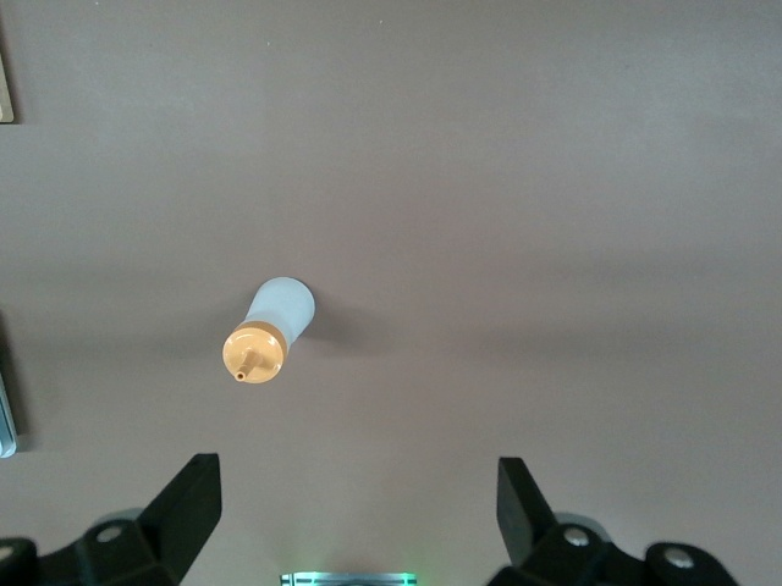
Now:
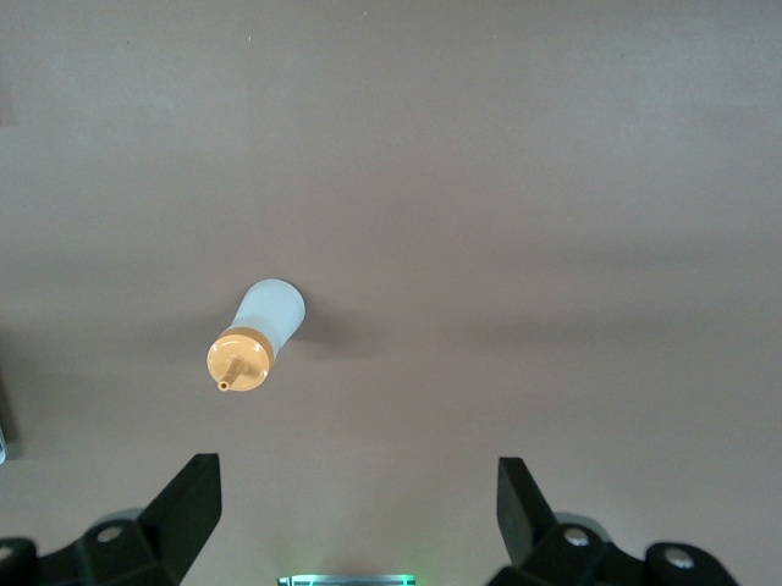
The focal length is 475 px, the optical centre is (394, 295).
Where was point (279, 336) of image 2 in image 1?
[291, 331]
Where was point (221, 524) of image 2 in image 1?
[223, 523]
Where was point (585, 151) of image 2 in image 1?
[591, 158]
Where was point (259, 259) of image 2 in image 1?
[271, 257]
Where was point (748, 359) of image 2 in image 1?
[747, 364]
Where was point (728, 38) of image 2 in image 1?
[729, 52]
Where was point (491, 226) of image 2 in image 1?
[498, 229]
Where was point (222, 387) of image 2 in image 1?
[239, 378]
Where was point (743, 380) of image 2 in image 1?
[742, 384]
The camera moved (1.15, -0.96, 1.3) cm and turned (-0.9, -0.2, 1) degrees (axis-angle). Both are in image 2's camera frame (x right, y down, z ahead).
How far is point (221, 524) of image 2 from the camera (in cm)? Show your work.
In image 1: (223, 523)
Lens distortion: small
With the camera's turn undone = (223, 523) rotated by (0.9, 0.2, -1) degrees = (230, 517)
Parallax in x = 230 - 221 = 9 px, too small to triangulate
Depth by eye ≈ 64.4 cm
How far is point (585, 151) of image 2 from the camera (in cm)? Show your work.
In image 1: (591, 158)
Lens distortion: small
With the camera's turn undone = (591, 158) rotated by (0.9, 0.2, -1) degrees = (591, 146)
Parallax in x = 591 - 585 = 6 px, too small to triangulate
Depth by eye ≈ 50.6 cm
